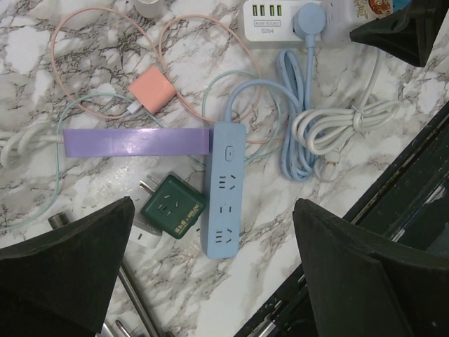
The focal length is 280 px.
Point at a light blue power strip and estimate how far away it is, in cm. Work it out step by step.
Pixel: (225, 161)
Edges: (218, 258), (228, 122)
Size in pixels = √((228 - 218)² + (258 - 122)²) = 136 px
Physical size ≈ 17.2 cm
Depth = focal length · physical size / size in pixels = 280 · 17.2 / 136 = 35.4 cm
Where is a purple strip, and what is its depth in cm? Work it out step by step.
Pixel: (83, 143)
Edges: (64, 143), (208, 141)
Size in pixels = √((208 - 64)² + (143 - 141)²) = 144 px
Physical size ≈ 15.5 cm
Depth = focal length · physical size / size in pixels = 280 · 15.5 / 144 = 30.1 cm
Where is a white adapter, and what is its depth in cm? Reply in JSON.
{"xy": [265, 20], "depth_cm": 33.6}
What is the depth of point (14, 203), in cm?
33.2
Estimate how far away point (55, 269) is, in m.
0.079
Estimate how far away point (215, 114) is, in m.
0.366
